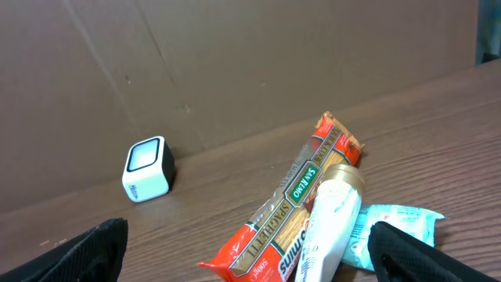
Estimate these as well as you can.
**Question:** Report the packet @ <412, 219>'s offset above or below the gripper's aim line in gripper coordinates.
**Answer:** down 10.3 cm

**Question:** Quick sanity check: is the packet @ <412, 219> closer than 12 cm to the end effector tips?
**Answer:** no

